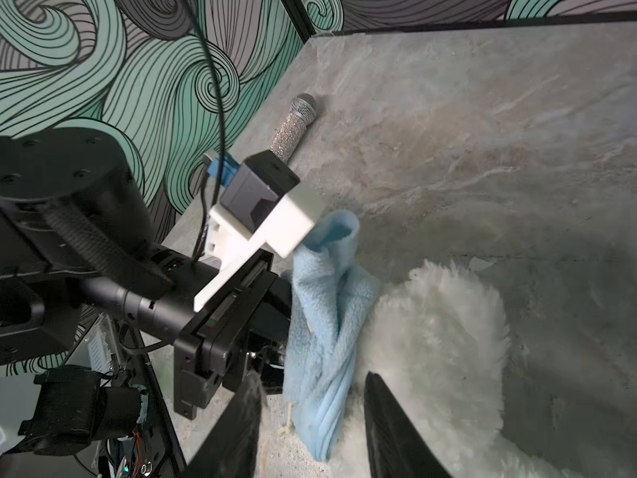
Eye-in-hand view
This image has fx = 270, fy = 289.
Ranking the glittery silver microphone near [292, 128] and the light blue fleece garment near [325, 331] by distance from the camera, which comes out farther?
The glittery silver microphone.
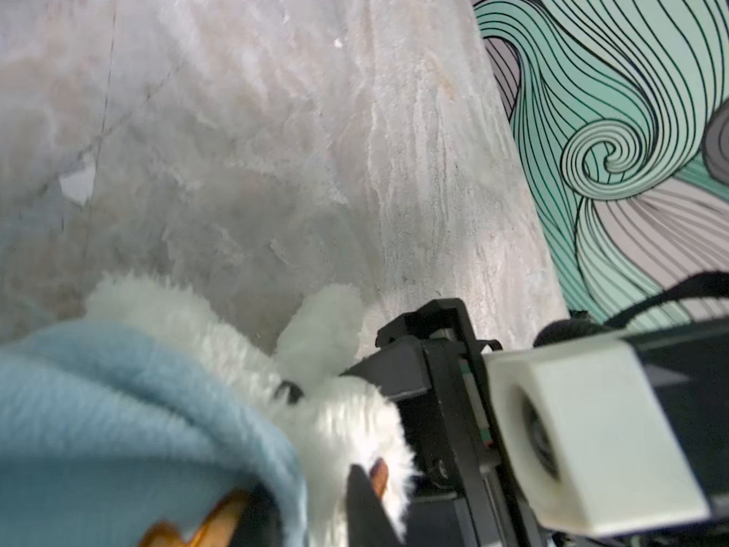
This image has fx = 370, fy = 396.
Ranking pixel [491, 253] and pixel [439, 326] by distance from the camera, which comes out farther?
Pixel [491, 253].
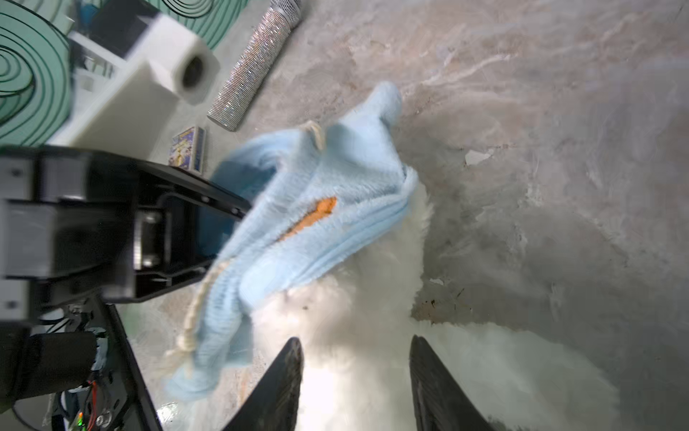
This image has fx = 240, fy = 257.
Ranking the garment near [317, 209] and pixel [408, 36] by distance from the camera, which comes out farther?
Pixel [408, 36].
